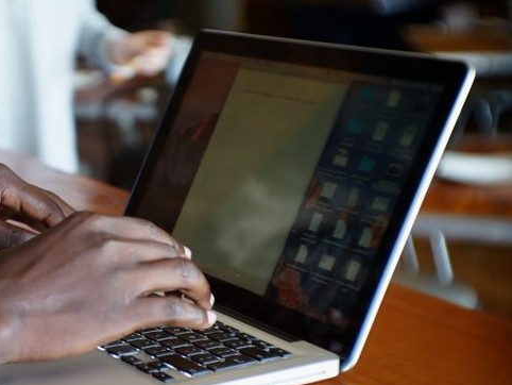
Estimate the actual length of the black keyboard key located at column 184, row 365. (Unit: cm) Roughly is fine. -> Judging from the image, the black keyboard key located at column 184, row 365 is about 3 cm long.
Range to the silver laptop in cm? Roughly is fine. -> The z-distance from the camera to the silver laptop is 123 cm.
depth of the black keyboard key located at column 184, row 365
(Unit: cm) Roughly is fine. -> The distance from the camera to the black keyboard key located at column 184, row 365 is 111 cm.
